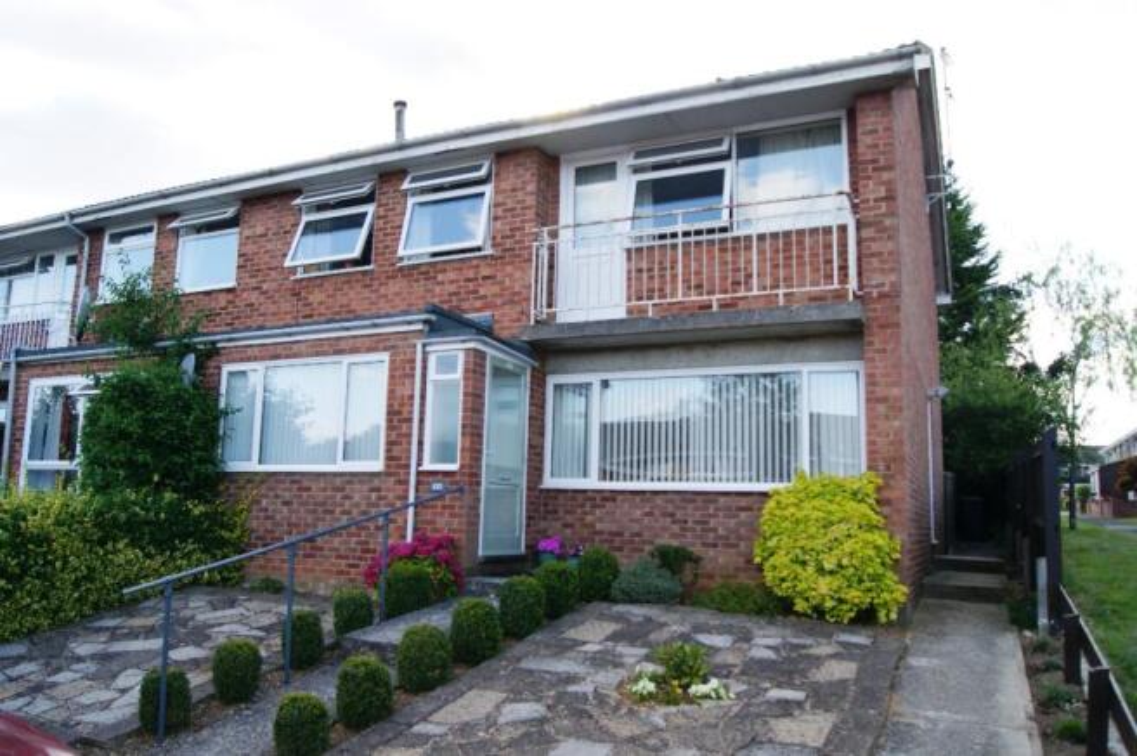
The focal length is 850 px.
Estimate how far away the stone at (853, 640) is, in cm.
691.7
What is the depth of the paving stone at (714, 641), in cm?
692.1
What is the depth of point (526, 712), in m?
5.458
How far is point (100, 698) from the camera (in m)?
5.460
